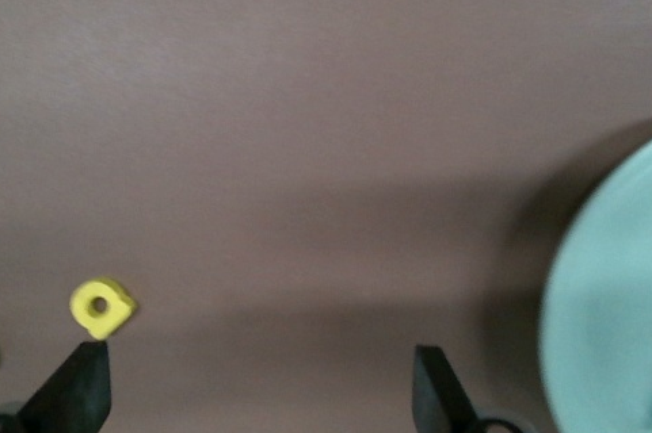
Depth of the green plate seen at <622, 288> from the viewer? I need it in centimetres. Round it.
24 centimetres

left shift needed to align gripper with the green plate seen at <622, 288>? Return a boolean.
false

